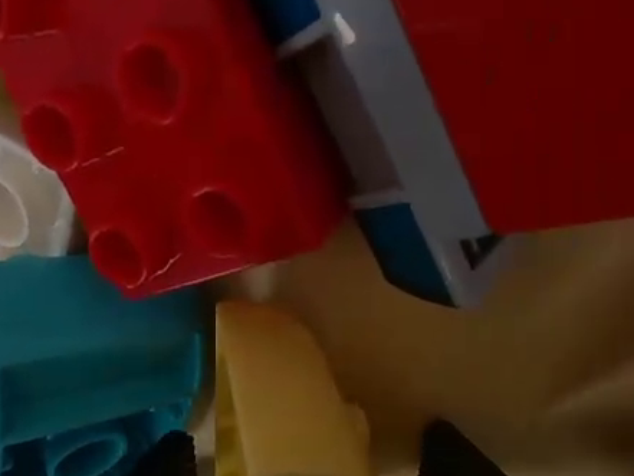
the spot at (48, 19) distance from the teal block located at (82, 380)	2.0 inches.
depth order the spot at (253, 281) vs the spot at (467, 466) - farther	The spot at (253, 281).
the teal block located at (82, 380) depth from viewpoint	3.2 inches.
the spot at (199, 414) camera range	4.1 inches.
